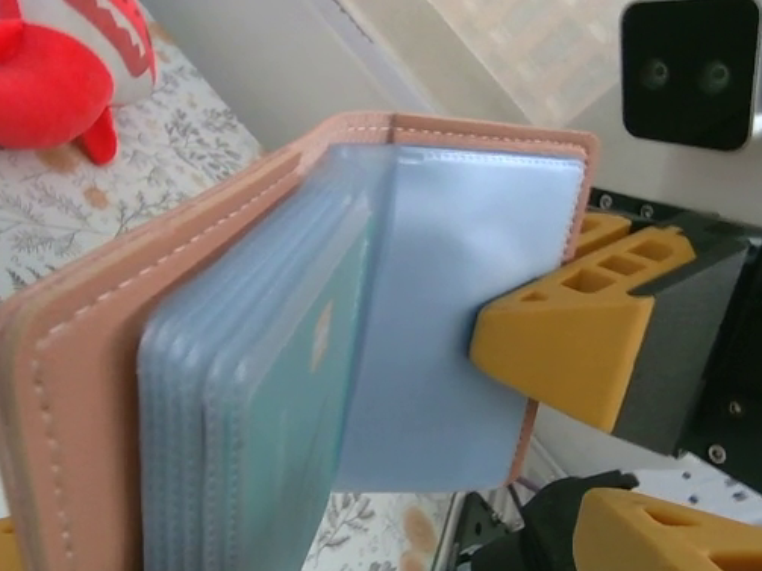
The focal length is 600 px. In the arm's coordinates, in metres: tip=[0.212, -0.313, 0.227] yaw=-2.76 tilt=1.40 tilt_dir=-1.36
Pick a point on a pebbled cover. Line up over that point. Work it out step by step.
Pebbled cover: pixel (58, 353)
Spot straight below the gripper: below the picture
Error right in the picture ≈ -0.054 m
Error up in the picture ≈ -0.018 m, ignoring height (the point only appears above the landing spot because of the viewpoint)
Picture right, in the arm's axes = (cos(yaw), sin(yaw)) = (cos(-2.76), sin(-2.76)) = (-0.928, -0.372)
Picture up, in the arm's axes = (-sin(yaw), cos(yaw)) = (0.372, -0.928)
Move = error right * picture right + error up * picture up = -0.054 * (-0.928, -0.372) + (-0.018) * (0.372, -0.928) = (0.043, 0.037) m
Goal = tip + move = (0.212, -0.313) + (0.043, 0.037) = (0.255, -0.276) m
Distance to move = sqrt(0.043^2 + 0.037^2) = 0.057 m
Lined up already (within 0.02 m)? 0.057 >= 0.02, so no
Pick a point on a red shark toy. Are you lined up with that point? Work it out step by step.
Red shark toy: pixel (64, 50)
Spot straight below the gripper: below the picture
Error right in the picture ≈ -0.116 m
Error up in the picture ≈ 0.368 m
Picture right, in the arm's axes = (cos(yaw), sin(yaw)) = (cos(-2.76), sin(-2.76)) = (-0.928, -0.372)
Picture up, in the arm's axes = (-sin(yaw), cos(yaw)) = (0.372, -0.928)
Move = error right * picture right + error up * picture up = -0.116 * (-0.928, -0.372) + 0.368 * (0.372, -0.928) = (0.245, -0.298) m
Goal = tip + move = (0.212, -0.313) + (0.245, -0.298) = (0.457, -0.611) m
Distance to move = sqrt(0.245^2 + (-0.298)^2) = 0.386 m
Lined up (within 0.02 m)? 0.386 >= 0.02, so no
